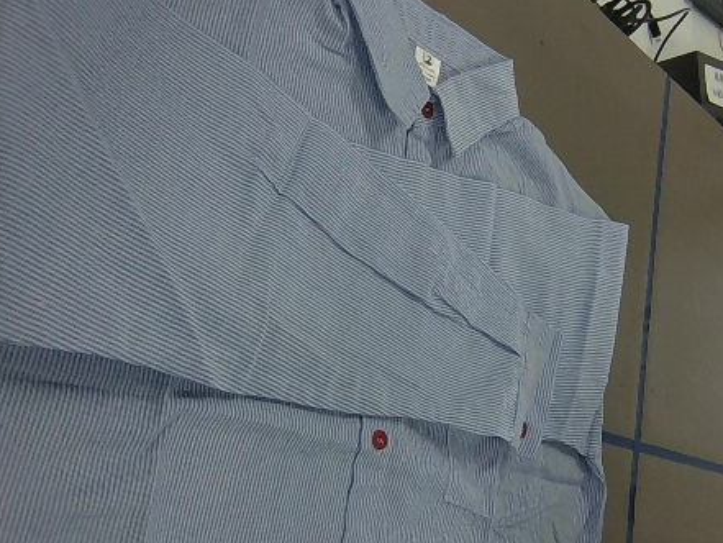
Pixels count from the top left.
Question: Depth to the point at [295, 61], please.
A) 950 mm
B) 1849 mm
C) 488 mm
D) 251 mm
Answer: C)

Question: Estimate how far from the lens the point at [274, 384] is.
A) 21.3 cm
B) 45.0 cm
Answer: B)

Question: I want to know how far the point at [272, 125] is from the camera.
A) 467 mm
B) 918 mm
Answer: A)

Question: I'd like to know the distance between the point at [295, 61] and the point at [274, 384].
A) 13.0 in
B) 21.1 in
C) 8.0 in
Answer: C)

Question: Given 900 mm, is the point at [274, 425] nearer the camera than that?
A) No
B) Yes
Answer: B)

